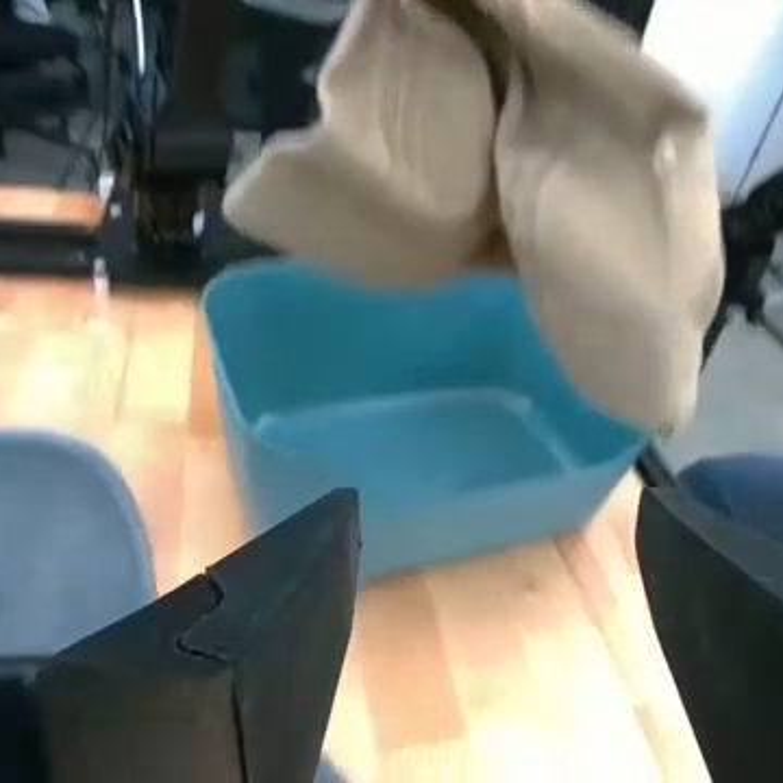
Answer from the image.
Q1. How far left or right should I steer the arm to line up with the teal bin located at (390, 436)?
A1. Just about 2.0 in to the left.

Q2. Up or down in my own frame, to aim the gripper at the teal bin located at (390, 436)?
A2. Move the gripper down.

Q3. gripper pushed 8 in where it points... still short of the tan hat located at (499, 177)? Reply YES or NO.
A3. NO

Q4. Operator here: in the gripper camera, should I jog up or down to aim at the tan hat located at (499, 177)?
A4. Needs to go up.

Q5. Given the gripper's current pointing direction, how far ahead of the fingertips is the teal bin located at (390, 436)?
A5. About 15.8 in.

